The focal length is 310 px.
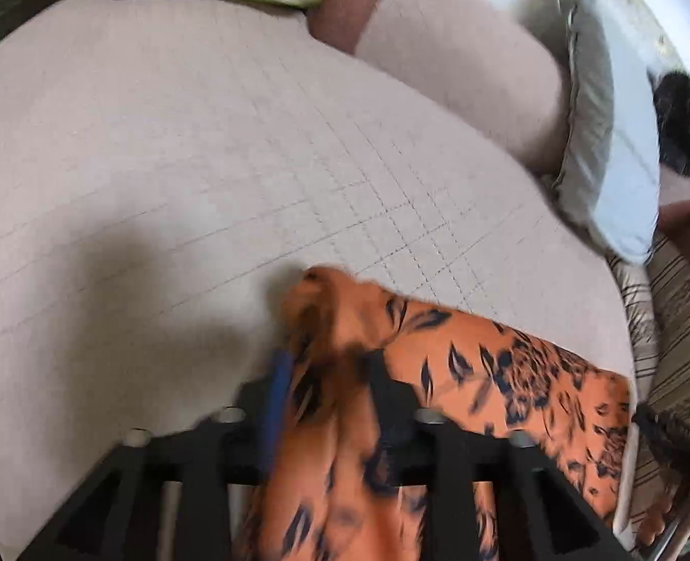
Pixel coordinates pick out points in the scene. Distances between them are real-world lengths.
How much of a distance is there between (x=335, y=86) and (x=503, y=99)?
30.0cm

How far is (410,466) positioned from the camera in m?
0.07

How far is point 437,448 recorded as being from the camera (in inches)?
2.65

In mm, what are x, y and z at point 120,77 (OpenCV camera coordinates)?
(-236, -222, 217)

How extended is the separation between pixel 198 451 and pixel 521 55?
633 mm

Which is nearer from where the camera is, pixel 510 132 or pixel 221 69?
pixel 221 69

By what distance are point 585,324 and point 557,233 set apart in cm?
16.0

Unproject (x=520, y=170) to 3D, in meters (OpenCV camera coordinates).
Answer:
(0.315, -0.195, 0.472)

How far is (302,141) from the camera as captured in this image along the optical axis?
27.8 cm

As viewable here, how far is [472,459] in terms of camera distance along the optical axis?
67 millimetres

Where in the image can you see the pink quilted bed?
(152,180)

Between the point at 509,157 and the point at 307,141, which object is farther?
the point at 509,157

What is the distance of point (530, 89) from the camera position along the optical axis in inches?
15.59

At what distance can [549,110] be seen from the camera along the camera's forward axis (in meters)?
0.41

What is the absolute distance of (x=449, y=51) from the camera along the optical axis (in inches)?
15.03

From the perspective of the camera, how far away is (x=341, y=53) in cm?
38.9

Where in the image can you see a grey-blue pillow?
[604,154]

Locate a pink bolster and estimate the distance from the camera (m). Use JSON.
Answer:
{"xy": [457, 54], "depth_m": 0.383}

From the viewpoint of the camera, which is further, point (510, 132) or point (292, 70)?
point (510, 132)

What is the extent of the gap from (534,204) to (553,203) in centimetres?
8.5
